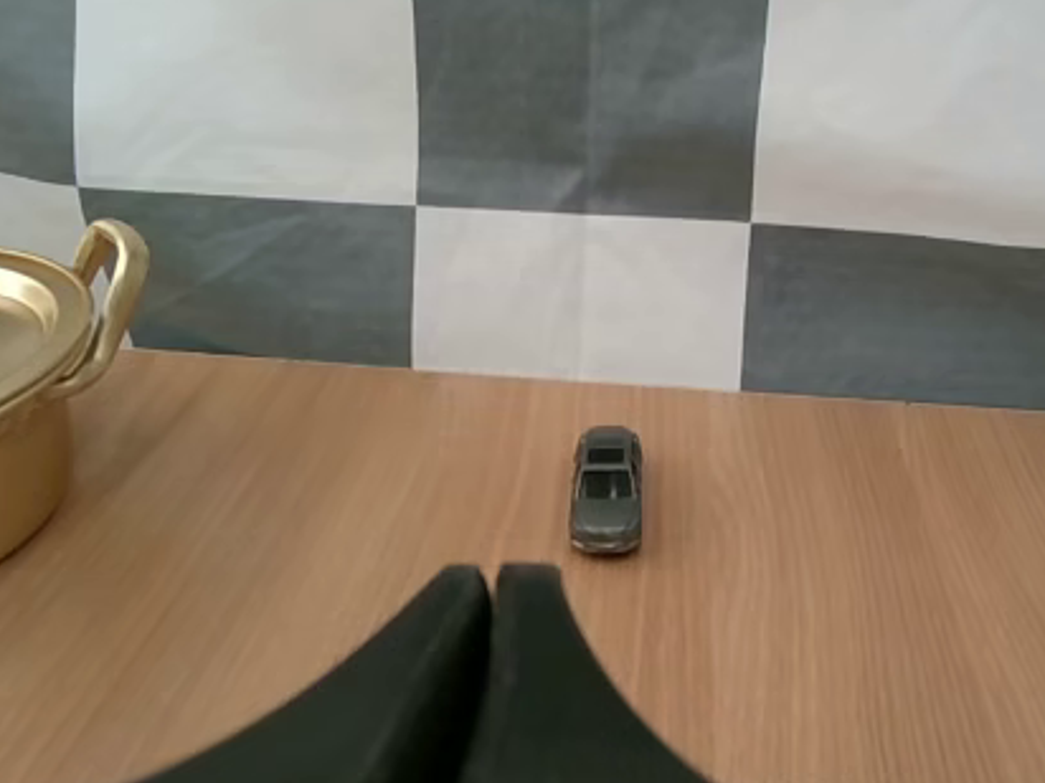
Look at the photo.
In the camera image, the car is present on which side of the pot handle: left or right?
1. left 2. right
2
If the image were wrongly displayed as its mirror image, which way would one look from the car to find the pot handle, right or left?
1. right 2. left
1
